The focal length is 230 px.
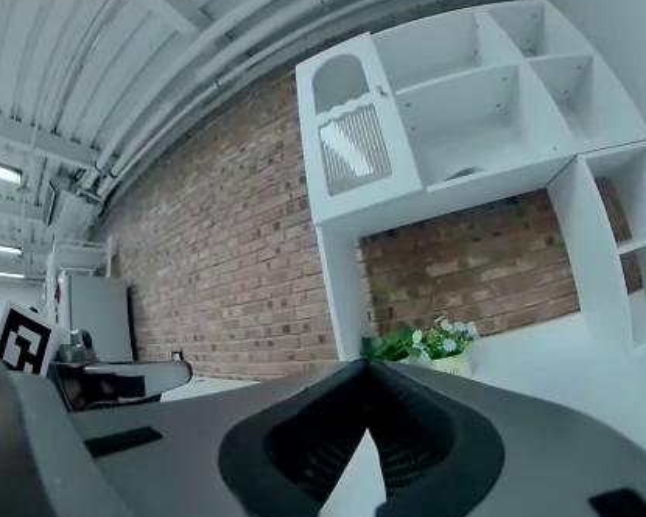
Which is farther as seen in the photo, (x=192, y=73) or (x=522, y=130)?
(x=192, y=73)

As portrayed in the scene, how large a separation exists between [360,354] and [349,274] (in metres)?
0.244

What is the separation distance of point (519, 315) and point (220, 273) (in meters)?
1.389

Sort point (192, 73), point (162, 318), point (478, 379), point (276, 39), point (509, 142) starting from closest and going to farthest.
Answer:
point (478, 379), point (509, 142), point (276, 39), point (192, 73), point (162, 318)

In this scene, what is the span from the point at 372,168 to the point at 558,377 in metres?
0.689

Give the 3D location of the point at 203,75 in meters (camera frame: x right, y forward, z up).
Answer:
(-0.825, 1.244, 1.146)

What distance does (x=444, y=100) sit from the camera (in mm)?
571

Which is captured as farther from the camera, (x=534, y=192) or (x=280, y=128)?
(x=280, y=128)

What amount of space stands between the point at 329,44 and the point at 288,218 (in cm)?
110.9

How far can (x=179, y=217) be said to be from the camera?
1.556 meters

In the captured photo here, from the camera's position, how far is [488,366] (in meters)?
0.552

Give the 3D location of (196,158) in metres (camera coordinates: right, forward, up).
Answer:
(-0.917, 1.553, 0.693)

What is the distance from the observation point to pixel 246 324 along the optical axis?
1.159 metres

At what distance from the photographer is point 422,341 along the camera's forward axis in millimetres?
581

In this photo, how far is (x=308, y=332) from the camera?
98.5 centimetres

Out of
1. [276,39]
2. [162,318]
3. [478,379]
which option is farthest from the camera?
[162,318]

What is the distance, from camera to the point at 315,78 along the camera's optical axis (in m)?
0.703

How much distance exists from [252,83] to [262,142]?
1.926 feet

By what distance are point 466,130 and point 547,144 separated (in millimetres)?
308

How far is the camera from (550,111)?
1.199 feet

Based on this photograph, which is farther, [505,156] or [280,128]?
[280,128]

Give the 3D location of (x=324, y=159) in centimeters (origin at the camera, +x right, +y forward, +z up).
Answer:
(-0.2, 64.0, 28.0)

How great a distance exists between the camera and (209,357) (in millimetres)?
1287
